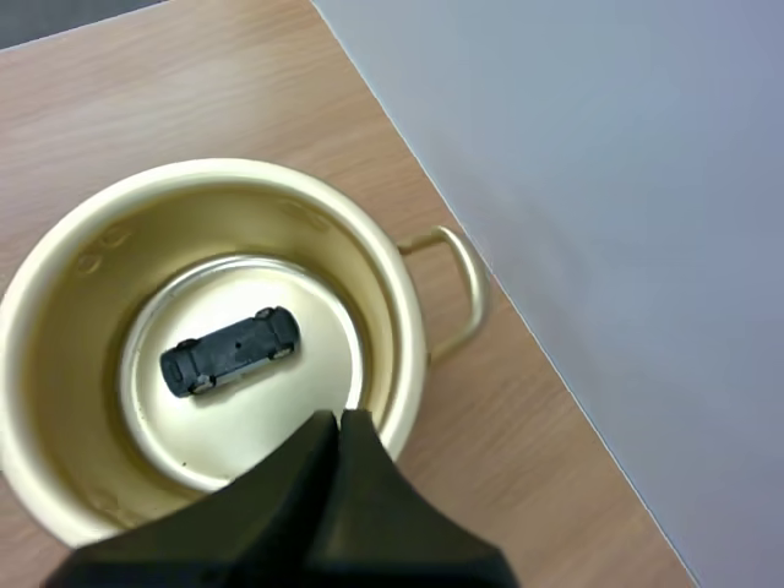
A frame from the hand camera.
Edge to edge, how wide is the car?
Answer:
About 2.5 cm.
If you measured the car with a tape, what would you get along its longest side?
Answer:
Around 6.8 cm, longest side.
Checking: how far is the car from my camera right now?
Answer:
I'd say 23.9 cm.
